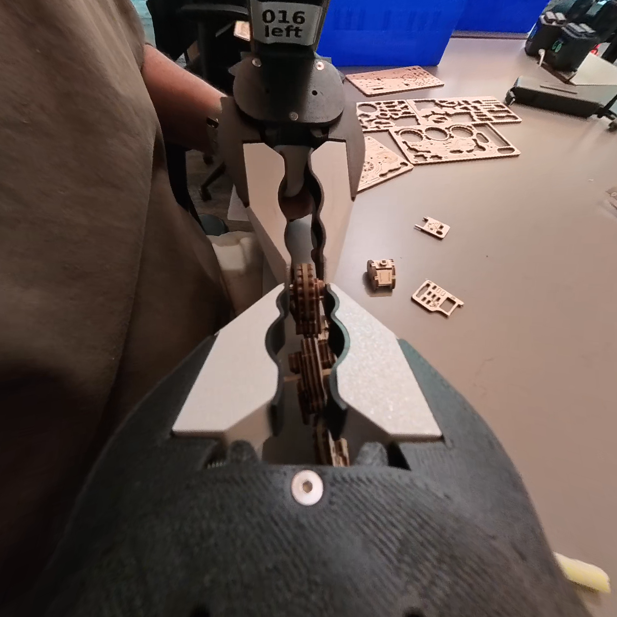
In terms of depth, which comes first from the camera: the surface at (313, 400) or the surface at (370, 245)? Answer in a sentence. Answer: Looking at the surface at (313, 400) and the surface at (370, 245), the camera sits closer to the surface at (313, 400).
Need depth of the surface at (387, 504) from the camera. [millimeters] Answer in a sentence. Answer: Measured from the camera, the surface at (387, 504) is 48 millimetres away.
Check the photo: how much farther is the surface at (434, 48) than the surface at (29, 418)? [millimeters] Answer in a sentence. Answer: In this image, the surface at (434, 48) is behind the surface at (29, 418) by roughly 399 millimetres.
